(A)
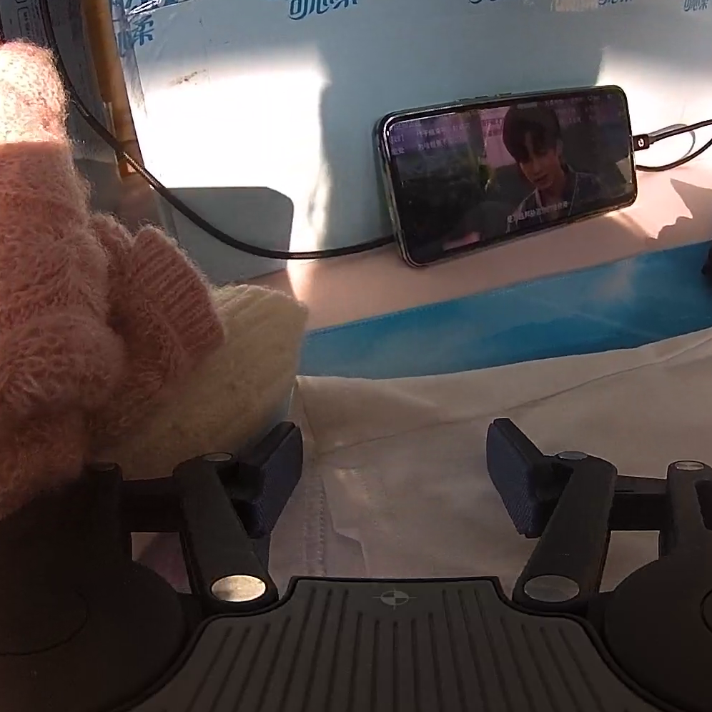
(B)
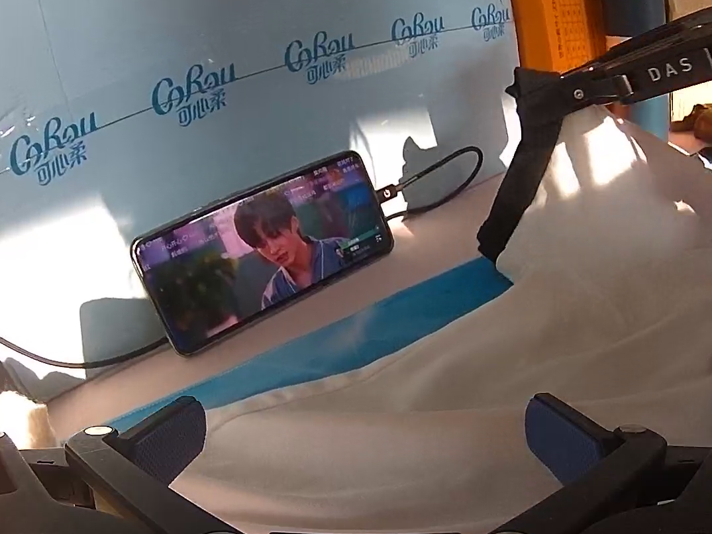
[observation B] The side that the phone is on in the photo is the left.
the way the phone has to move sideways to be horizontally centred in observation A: left.
